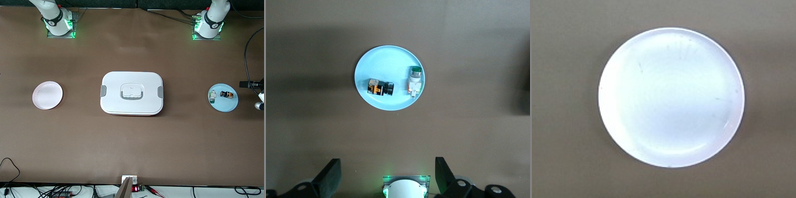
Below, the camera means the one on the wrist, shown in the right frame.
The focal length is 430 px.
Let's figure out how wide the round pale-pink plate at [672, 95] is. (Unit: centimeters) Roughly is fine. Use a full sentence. In reality, the round pale-pink plate at [672, 95] is 19 cm wide.
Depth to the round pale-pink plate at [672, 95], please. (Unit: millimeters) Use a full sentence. From where the picture was taken, the round pale-pink plate at [672, 95] is about 559 mm away.
